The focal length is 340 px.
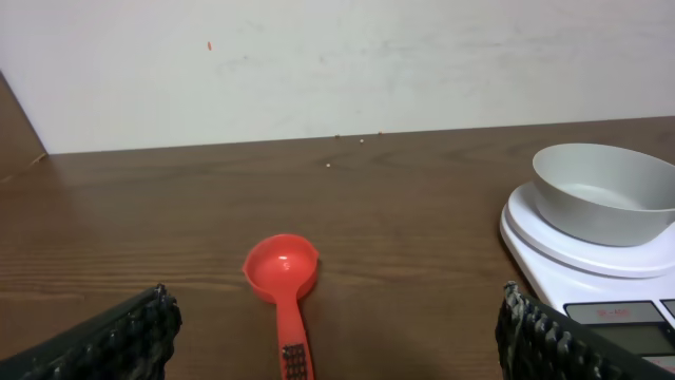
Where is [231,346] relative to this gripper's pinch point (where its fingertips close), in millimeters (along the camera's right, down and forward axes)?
(-84, 88, 170)

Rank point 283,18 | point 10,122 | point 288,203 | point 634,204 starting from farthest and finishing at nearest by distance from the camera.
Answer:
1. point 10,122
2. point 283,18
3. point 288,203
4. point 634,204

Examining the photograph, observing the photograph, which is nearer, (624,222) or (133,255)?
(624,222)

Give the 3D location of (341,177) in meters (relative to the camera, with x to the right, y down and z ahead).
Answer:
(0.001, -0.018, 0.483)

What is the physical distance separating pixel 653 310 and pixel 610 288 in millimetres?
27

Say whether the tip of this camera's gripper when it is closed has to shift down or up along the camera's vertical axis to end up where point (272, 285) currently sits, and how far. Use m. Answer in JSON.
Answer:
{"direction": "down", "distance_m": 0.050}

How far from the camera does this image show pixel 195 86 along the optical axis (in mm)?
565

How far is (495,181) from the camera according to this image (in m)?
0.451

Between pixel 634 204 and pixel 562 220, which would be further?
pixel 634 204

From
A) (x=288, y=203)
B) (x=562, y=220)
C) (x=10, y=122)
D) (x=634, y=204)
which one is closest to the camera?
(x=562, y=220)

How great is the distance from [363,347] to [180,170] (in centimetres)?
41.2

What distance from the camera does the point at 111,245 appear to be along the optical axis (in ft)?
1.257

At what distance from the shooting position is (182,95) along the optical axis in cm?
57.2

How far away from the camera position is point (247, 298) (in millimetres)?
306

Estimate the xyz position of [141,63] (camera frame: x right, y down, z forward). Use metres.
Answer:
(-0.319, -0.204, 0.547)

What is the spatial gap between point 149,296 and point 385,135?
0.543 meters

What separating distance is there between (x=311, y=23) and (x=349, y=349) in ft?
1.507

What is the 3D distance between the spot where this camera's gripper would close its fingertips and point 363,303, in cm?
21.0

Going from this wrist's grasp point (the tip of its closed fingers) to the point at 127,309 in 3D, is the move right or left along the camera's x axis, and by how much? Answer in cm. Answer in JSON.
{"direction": "left", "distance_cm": 4.8}

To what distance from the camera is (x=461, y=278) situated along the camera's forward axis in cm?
31.2

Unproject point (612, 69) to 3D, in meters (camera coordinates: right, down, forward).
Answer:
(0.448, -0.200, 0.558)

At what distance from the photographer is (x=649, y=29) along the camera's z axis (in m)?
0.528

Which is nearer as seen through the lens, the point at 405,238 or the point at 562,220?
the point at 562,220

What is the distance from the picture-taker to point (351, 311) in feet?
0.943

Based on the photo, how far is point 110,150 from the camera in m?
0.622

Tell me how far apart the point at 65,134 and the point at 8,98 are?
0.291 feet

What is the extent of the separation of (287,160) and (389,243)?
0.247 m
